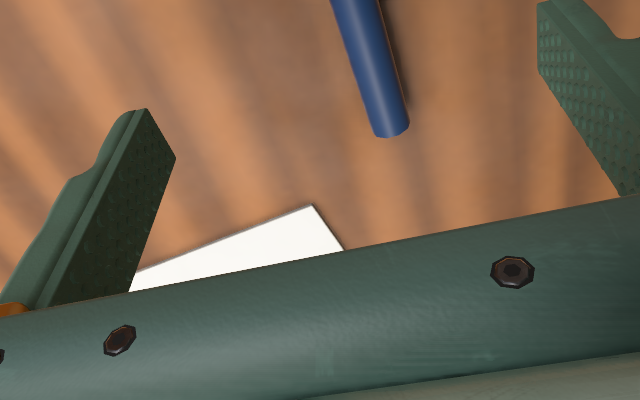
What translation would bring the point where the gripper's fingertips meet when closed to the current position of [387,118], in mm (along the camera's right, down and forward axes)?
(21, 1, 50)

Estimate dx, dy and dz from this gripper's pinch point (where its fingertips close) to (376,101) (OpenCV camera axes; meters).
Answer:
(0.017, -0.005, 0.045)

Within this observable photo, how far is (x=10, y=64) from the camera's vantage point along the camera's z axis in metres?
0.202

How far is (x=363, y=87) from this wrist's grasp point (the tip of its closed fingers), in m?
0.046

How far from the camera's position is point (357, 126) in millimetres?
220

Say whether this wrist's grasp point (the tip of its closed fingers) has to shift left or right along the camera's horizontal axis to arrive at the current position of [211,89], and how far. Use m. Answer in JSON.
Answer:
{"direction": "left", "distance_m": 0.049}

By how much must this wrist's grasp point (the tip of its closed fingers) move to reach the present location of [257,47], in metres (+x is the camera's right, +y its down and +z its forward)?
(-0.029, -0.026, 0.048)

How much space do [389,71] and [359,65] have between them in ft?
0.038

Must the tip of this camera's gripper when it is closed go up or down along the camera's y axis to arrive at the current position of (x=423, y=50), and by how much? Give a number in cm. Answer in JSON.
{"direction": "up", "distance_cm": 2.5}

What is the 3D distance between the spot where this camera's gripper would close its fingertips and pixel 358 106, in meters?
0.066

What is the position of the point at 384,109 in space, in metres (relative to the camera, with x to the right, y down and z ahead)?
(0.025, -0.035, 0.197)

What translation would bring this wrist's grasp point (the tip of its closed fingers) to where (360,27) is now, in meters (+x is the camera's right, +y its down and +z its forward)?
(0.009, -0.027, 0.027)

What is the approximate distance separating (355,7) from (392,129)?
0.167 feet

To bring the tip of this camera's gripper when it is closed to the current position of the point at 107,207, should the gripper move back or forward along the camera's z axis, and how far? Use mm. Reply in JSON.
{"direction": "back", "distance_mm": 26}

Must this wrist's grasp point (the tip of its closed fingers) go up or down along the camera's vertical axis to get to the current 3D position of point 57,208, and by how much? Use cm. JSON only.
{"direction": "down", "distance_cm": 3.4}

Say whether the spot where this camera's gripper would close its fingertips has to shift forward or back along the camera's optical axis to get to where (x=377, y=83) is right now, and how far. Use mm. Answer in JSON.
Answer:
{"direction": "forward", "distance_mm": 40}

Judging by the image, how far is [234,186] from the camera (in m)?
0.242

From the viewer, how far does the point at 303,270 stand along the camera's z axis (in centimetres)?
6.8

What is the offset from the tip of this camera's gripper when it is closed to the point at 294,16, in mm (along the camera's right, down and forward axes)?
(-14, -35, 40)
